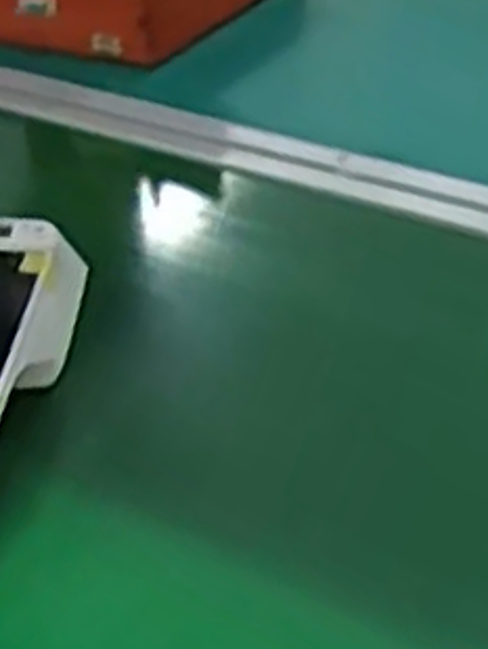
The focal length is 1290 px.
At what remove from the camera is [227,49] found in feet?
3.01

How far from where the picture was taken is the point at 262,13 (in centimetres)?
96.7

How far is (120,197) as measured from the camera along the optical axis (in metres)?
0.98

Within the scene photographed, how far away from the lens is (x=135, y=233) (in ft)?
3.35

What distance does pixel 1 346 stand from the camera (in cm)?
51.4

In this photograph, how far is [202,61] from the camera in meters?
0.90

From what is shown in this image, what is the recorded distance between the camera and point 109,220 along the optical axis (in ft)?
3.22

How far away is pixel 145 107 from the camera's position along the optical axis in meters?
0.79

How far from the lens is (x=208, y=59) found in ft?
2.95
